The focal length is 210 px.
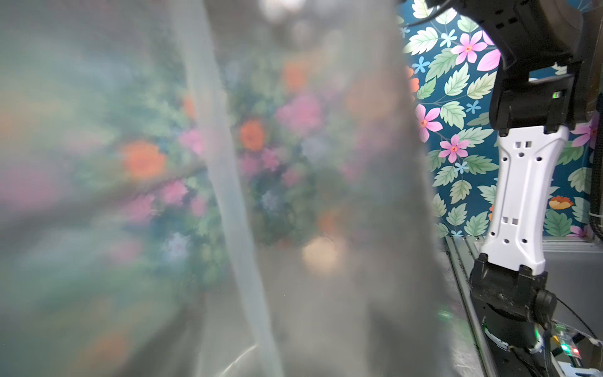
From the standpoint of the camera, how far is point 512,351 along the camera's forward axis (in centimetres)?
32.6

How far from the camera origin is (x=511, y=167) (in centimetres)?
28.9

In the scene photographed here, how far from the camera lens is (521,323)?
292mm

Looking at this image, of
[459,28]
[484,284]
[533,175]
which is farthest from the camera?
[459,28]

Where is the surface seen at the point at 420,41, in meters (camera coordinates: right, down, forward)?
(0.324, -0.348, 0.525)

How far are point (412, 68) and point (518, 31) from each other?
1.203ft

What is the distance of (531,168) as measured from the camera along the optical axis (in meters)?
0.272

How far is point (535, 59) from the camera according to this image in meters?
0.243

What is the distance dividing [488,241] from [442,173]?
0.335 meters

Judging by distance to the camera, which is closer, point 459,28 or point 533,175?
point 533,175

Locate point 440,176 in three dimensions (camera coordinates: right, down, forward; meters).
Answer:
(0.430, -0.037, 0.604)

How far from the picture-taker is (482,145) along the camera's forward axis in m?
0.544

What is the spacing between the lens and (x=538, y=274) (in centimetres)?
27.6

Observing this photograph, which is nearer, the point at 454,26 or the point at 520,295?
the point at 520,295

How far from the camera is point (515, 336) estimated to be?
0.981 ft

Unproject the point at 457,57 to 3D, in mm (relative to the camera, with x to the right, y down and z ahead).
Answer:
(402, -301, 507)

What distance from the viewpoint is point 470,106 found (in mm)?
529

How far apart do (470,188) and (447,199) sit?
0.198ft

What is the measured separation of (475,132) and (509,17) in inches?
16.62

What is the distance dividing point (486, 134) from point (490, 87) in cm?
10.5

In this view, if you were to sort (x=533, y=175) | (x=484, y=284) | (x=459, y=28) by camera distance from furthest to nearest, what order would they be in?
(x=459, y=28)
(x=484, y=284)
(x=533, y=175)

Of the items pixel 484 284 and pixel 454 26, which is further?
pixel 454 26

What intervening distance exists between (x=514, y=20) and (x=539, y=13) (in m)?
0.020
